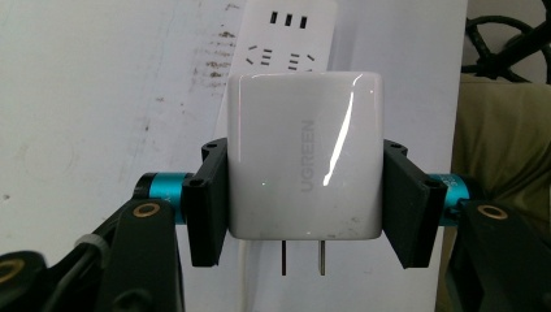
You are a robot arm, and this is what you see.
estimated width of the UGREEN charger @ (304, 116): 5 centimeters
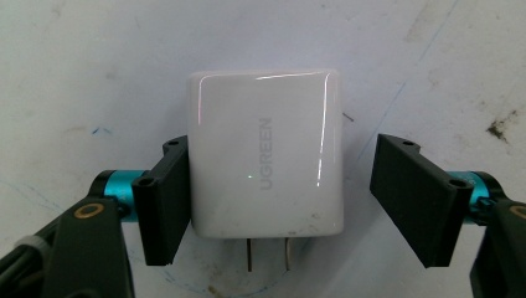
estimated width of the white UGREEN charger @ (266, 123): 4 centimeters
